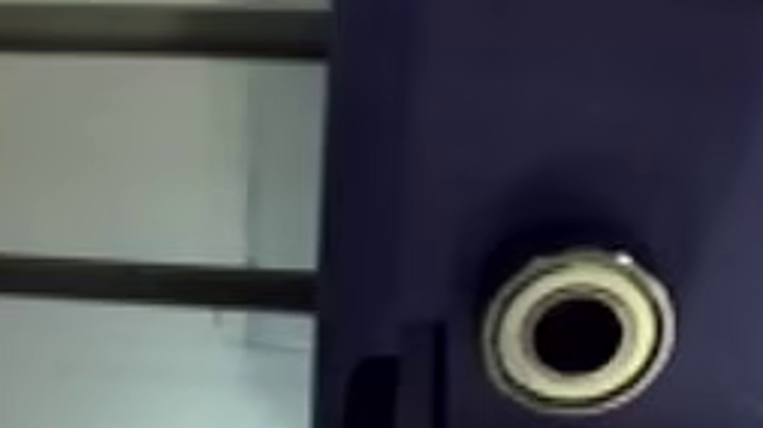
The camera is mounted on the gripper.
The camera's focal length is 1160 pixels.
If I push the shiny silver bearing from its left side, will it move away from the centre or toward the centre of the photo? Away from the centre.
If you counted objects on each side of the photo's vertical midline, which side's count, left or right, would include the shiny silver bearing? Right.
